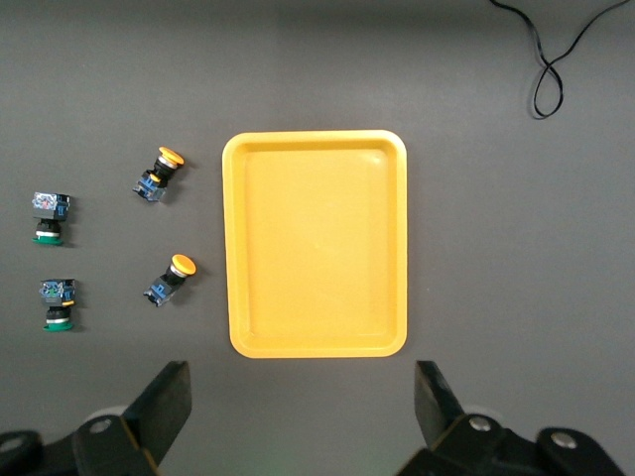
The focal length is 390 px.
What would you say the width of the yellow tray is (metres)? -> 0.268 m
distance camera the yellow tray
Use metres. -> 0.590 m
